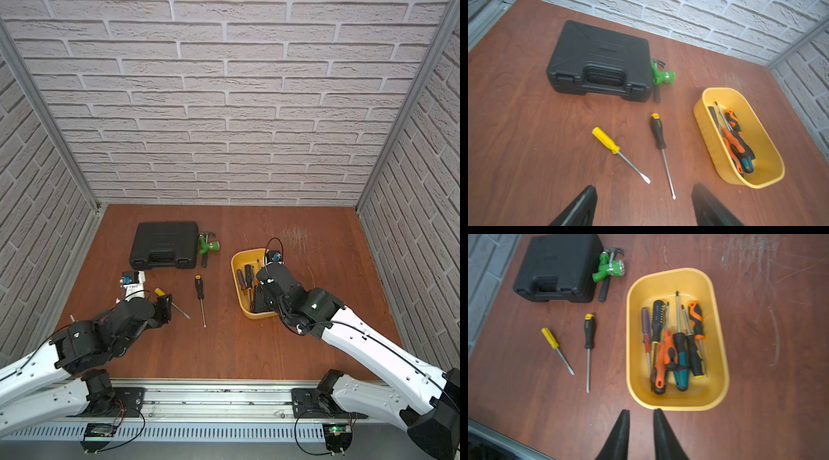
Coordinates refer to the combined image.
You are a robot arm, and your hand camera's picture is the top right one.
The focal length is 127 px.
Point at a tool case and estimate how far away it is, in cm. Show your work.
Location: (600, 58)
Opposite edges: (552, 54), (656, 69)
Apparent size = √((656 − 552)² + (69 − 54)²) = 105 px
True size ≈ 26.1 cm
Depth = focal length × true size / apparent size = 127 × 26.1 / 105 = 31.6 cm
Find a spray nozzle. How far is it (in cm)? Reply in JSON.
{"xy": [660, 75], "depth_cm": 37.1}
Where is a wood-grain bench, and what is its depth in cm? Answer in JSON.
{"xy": [526, 127], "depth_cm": 26.1}
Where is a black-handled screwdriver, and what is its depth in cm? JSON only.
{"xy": [659, 132], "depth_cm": 31.1}
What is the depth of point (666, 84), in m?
0.416
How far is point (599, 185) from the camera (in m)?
0.249
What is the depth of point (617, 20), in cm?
53.1
